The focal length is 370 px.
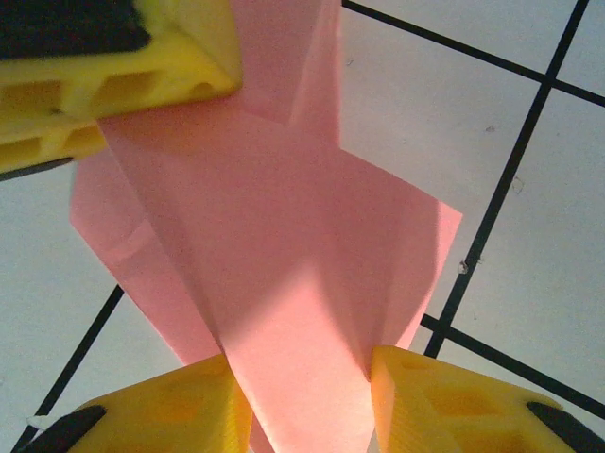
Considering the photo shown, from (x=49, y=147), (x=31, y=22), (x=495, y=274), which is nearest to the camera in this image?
(x=31, y=22)

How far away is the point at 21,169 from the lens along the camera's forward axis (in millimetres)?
64

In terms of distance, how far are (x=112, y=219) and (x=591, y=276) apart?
0.161 metres

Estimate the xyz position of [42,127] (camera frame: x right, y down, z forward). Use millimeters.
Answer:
(-35, -14, 50)

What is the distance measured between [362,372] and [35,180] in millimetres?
134

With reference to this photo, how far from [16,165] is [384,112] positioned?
0.113 meters

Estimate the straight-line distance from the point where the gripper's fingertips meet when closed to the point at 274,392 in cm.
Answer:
1.1

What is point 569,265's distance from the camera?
4.72 inches

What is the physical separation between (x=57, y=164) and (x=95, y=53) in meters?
0.043

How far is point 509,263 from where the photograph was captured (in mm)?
121

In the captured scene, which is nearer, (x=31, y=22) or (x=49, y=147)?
(x=31, y=22)

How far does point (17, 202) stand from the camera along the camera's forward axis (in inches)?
5.36

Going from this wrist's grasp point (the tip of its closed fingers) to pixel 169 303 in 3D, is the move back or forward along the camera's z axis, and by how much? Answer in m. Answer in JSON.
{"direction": "forward", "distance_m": 0.030}

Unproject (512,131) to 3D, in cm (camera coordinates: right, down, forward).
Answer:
(7.5, -3.5, 13.2)

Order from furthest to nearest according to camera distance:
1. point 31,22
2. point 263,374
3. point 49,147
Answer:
1. point 263,374
2. point 49,147
3. point 31,22

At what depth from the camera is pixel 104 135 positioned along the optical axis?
68mm

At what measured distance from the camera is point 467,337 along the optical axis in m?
0.116

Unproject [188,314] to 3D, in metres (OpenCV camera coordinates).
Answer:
(-0.037, 0.028, 0.122)

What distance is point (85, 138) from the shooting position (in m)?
0.066

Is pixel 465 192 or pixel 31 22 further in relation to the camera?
pixel 465 192

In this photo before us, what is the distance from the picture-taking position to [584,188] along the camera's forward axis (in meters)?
0.126

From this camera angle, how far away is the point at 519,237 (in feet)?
0.403

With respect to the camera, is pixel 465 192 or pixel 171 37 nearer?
pixel 171 37

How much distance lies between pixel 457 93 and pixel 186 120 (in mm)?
105

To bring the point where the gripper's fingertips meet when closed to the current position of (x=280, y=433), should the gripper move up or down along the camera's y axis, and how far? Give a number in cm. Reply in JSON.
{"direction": "down", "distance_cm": 2.0}

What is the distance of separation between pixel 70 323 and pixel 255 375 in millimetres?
74

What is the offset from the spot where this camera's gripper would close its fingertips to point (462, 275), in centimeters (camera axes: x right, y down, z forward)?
(5.0, -2.0, 2.8)
